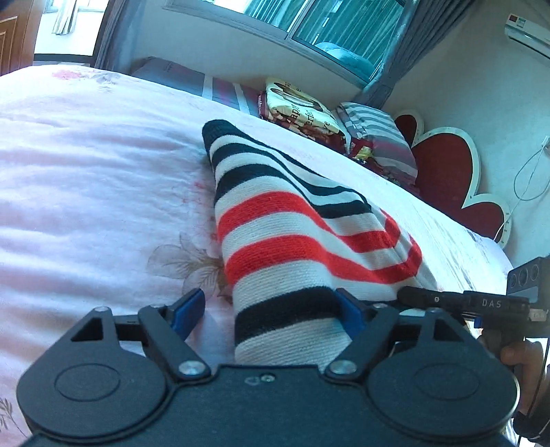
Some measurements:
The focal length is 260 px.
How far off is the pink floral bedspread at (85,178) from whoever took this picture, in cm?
Estimated at 15.9 centimeters.

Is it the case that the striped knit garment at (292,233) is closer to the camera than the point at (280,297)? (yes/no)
no

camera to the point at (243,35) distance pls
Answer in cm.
Looks like 129.8 centimeters.

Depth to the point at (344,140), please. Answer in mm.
It's about 1290 millimeters away.

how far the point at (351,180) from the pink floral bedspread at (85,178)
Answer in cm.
About 38.3 centimeters apart.

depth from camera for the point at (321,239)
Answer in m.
It's about 0.168 meters away.

